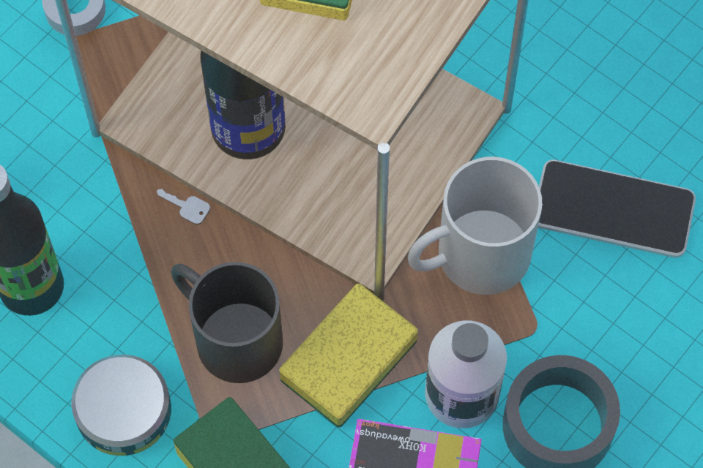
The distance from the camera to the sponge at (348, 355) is 1.8 meters.
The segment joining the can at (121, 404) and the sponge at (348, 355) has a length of 0.2 meters.
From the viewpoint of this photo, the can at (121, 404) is 1.7 meters away.
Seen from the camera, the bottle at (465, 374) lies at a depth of 1.7 meters.
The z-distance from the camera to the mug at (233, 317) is 1.8 meters.
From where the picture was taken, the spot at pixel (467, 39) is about 1.9 meters away.
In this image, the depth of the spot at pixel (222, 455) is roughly 1.7 meters.
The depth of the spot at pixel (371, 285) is 1.8 meters.
